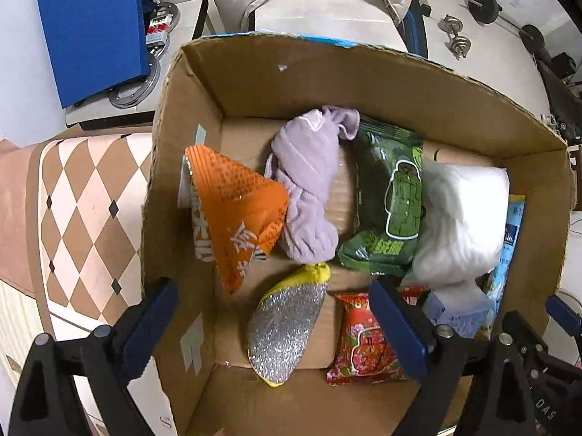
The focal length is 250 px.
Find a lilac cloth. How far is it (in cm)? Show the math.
Location: (304, 157)
Endpoints: (292, 259), (318, 110)
Size in the image = √((318 - 292)² + (259 - 110)²) = 151 px
Actual size ≈ 10.0 cm
Depth = focal length · actual size / size in the image = 250 · 10.0 / 151 = 16.6 cm
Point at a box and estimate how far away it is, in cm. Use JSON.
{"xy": [237, 86], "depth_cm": 13.8}
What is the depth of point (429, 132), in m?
0.17
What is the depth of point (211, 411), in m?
0.14
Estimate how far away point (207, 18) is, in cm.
58.7
